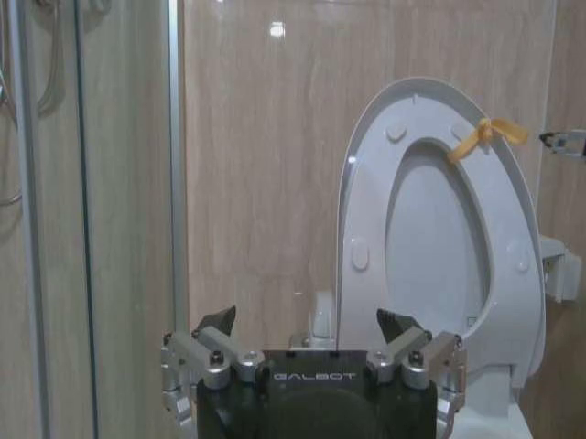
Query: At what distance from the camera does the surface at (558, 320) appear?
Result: 0.800 meters.
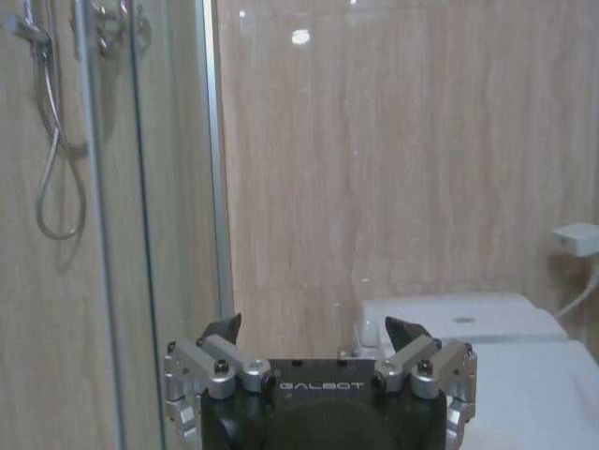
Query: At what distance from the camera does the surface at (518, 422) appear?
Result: 0.460 meters.
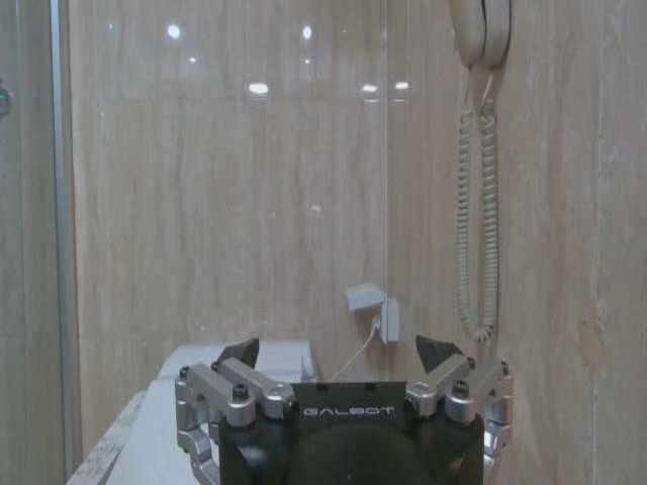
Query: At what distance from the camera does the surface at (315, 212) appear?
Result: 1.090 meters.
